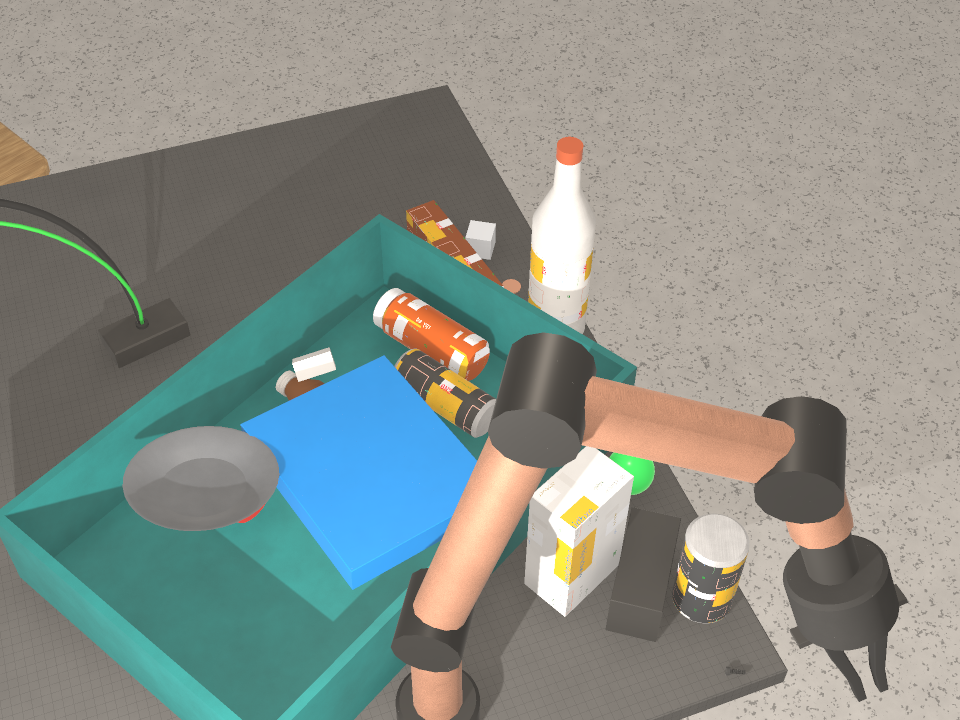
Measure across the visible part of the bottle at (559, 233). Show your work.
Actual span ≈ 7.2 cm
Opposite edges: (532, 230), (593, 237)
Span in pixels = √((593 - 532)² + (237 - 230)²) = 61 px
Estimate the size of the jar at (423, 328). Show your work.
Actual span ≈ 15.9 cm
Opposite edges: (378, 301), (483, 366)
Span in pixels = √((483 - 378)² + (366 - 301)²) = 123 px
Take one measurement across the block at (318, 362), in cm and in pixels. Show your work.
Actual span ≈ 4.7 cm
Opposite edges: (295, 370), (332, 358)
Span in pixels = √((332 - 295)² + (370 - 358)²) = 39 px
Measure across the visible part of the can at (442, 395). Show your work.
Actual span ≈ 5.2 cm
Opposite edges: (433, 410), (457, 374)
Span in pixels = √((457 - 433)² + (410 - 374)²) = 43 px
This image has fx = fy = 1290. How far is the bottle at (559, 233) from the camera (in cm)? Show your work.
Distance = focal length · actual span / span in pixels = 1290 · 7.2 / 61 = 152.3 cm
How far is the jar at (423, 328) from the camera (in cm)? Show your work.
Distance = focal length · actual span / span in pixels = 1290 · 15.9 / 123 = 166.8 cm
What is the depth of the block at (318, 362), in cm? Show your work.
Distance = focal length · actual span / span in pixels = 1290 · 4.7 / 39 = 155.5 cm
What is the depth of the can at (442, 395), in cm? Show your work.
Distance = focal length · actual span / span in pixels = 1290 · 5.2 / 43 = 156.0 cm
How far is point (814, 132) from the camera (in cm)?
338.0
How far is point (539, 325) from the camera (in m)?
1.547
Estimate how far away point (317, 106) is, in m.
3.432
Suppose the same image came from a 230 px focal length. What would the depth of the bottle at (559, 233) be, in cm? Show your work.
Distance = focal length · actual span / span in pixels = 230 · 7.2 / 61 = 27.1 cm
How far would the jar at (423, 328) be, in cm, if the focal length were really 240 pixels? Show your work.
Distance = focal length · actual span / span in pixels = 240 · 15.9 / 123 = 31.0 cm
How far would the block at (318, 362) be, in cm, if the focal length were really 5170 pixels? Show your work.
Distance = focal length · actual span / span in pixels = 5170 · 4.7 / 39 = 623.1 cm
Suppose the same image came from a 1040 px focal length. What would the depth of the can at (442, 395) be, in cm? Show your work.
Distance = focal length · actual span / span in pixels = 1040 · 5.2 / 43 = 125.8 cm
